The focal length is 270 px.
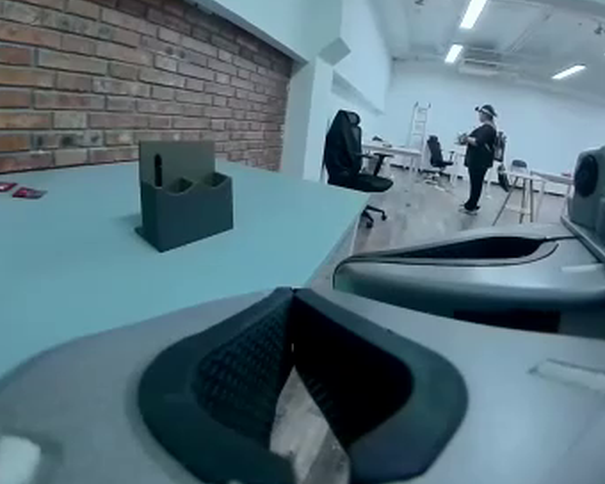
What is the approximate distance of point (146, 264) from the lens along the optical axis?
1.135 ft

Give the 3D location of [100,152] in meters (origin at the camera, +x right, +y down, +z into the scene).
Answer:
(-0.663, -0.258, 0.707)

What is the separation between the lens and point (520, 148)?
15.487 feet

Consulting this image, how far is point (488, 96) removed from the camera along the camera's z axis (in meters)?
4.531

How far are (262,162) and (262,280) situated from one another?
4.850ft

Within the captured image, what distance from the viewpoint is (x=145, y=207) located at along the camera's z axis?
0.372 meters

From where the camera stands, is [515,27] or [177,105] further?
[515,27]

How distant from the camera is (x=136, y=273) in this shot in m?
0.325

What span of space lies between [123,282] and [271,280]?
0.629 ft

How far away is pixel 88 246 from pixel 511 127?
269.60 inches

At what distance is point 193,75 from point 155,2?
344 mm

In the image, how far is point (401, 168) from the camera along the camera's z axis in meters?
5.247

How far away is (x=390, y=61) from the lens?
15.498ft

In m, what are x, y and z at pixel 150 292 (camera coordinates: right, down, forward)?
(-0.178, 0.068, 0.301)

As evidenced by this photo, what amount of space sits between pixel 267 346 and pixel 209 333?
0.027m

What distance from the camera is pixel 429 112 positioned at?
4985mm

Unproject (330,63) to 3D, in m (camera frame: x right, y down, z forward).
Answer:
(0.243, -1.402, 1.808)

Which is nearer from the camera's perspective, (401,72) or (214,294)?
(214,294)

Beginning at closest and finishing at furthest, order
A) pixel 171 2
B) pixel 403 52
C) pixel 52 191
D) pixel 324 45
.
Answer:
pixel 52 191
pixel 171 2
pixel 324 45
pixel 403 52

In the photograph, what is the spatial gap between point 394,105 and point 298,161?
443.0cm

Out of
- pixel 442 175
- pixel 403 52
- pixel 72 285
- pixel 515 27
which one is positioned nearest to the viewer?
pixel 72 285

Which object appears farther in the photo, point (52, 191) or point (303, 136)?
point (303, 136)

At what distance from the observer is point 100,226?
0.398 metres
